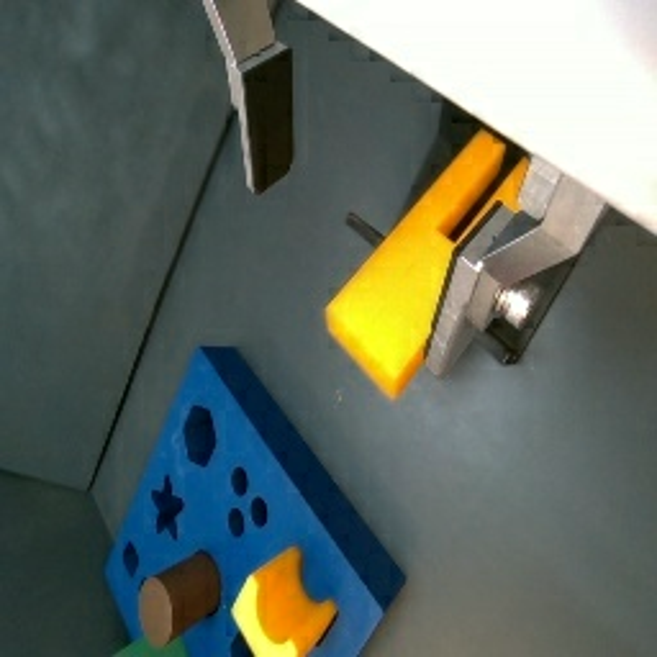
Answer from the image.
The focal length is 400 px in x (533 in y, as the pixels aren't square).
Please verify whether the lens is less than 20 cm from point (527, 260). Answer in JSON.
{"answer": true}
